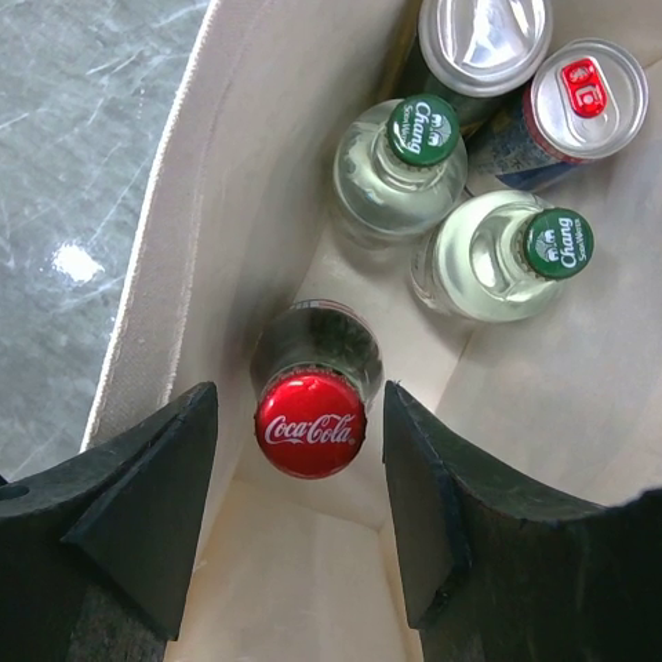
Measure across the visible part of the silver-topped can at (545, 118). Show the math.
Actual span ≈ 4.1 cm
Endpoints: (522, 95), (588, 162)
Span in pixels = √((588 - 522)² + (162 - 95)²) = 94 px
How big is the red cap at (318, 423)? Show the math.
Actual span ≈ 2.6 cm
Endpoints: (255, 423), (366, 423)
Span in pixels = 366 - 255 = 111 px
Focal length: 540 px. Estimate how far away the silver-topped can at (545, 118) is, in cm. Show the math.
Distance from the camera = focal length × actual span / span in pixels = 540 × 4.1 / 94 = 23.6 cm
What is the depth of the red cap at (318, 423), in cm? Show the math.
Distance from the camera = focal length × actual span / span in pixels = 540 × 2.6 / 111 = 12.6 cm
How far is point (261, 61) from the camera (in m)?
0.144
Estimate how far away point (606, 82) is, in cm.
23.3
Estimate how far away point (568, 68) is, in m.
0.232
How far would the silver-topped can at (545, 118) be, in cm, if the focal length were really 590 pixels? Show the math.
Distance from the camera = focal length × actual span / span in pixels = 590 × 4.1 / 94 = 25.7 cm
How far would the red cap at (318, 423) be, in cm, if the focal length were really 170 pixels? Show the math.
Distance from the camera = focal length × actual span / span in pixels = 170 × 2.6 / 111 = 4.0 cm
